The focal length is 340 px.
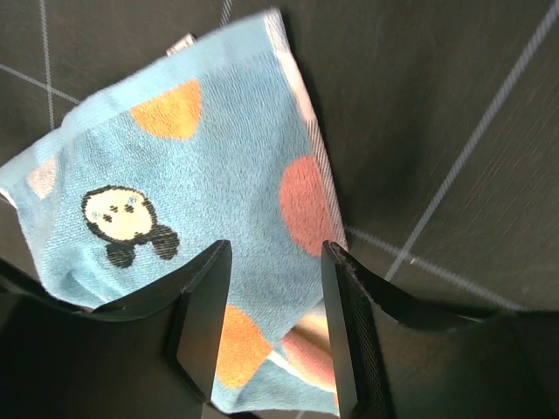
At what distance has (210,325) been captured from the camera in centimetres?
10.8

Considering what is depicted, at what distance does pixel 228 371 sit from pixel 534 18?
0.658 feet

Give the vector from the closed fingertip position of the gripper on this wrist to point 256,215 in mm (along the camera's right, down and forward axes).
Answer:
(-9, -15, 20)

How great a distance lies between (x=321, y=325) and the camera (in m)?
0.176

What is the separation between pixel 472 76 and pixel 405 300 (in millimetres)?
83

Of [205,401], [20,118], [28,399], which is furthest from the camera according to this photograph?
[20,118]

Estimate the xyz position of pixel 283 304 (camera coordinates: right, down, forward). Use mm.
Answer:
(1, 48, 172)

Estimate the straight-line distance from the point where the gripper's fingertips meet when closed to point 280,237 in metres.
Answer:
0.018

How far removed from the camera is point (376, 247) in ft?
0.518

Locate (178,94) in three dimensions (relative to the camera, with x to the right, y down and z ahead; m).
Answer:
(-0.047, -0.052, 0.155)

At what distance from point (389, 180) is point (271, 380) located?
5.37 inches

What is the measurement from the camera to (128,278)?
0.215 m

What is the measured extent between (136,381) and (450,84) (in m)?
0.129

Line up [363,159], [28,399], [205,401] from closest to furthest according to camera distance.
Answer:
[28,399]
[205,401]
[363,159]

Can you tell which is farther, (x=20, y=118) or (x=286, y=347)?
(x=20, y=118)

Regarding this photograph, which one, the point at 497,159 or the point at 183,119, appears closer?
the point at 497,159

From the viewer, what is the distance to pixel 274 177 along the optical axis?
0.522ft

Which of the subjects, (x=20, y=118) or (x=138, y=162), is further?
(x=20, y=118)

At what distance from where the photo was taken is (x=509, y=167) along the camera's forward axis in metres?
0.124

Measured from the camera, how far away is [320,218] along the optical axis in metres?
0.156

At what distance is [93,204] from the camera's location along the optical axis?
0.193m

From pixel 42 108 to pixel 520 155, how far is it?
24.9 centimetres

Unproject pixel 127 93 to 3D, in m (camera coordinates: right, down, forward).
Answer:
(-0.074, -0.056, 0.164)

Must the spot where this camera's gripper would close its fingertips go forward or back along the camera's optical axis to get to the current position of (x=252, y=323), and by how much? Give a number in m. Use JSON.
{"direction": "forward", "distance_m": 0.029}

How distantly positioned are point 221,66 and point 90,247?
140 mm

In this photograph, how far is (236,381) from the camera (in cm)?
18.8

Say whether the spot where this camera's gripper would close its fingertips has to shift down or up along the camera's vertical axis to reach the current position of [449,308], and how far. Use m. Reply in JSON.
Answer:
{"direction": "down", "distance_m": 0.028}
